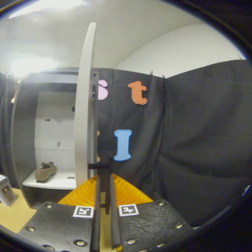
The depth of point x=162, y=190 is 81.5 centimetres.
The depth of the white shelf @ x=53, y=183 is 38.3 centimetres.
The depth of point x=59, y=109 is 65.4 centimetres.
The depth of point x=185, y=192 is 65.0 centimetres.
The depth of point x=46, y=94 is 60.7 centimetres.
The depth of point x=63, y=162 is 62.8 centimetres.
